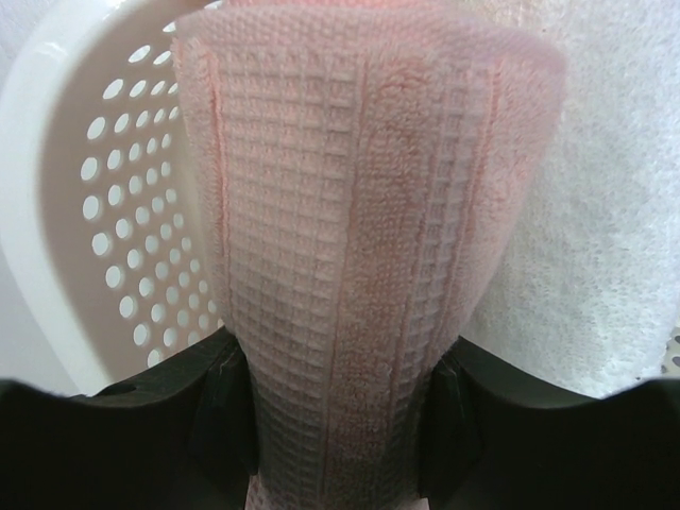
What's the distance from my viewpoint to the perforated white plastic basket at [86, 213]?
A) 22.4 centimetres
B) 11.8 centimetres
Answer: B)
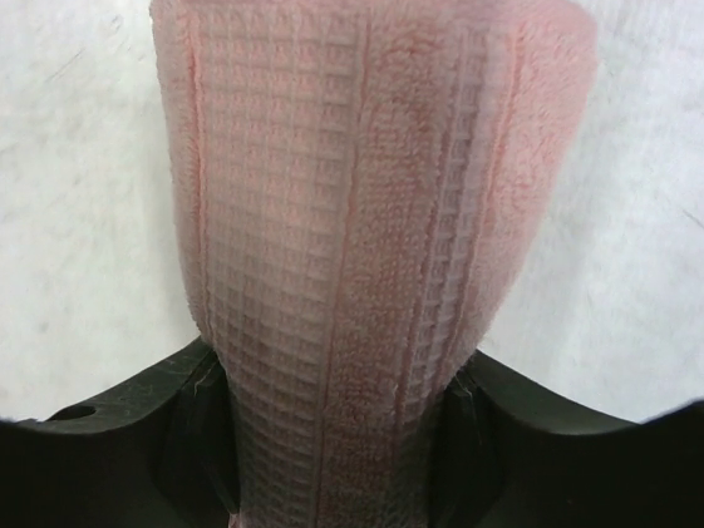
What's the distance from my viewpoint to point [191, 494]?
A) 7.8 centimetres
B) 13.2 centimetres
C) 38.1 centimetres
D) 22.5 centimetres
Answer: A)
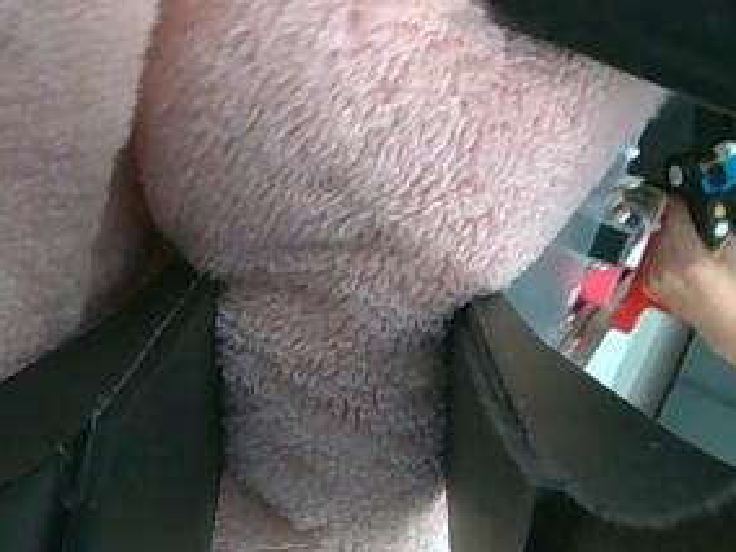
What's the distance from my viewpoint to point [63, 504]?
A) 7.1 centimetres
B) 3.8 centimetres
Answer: A)
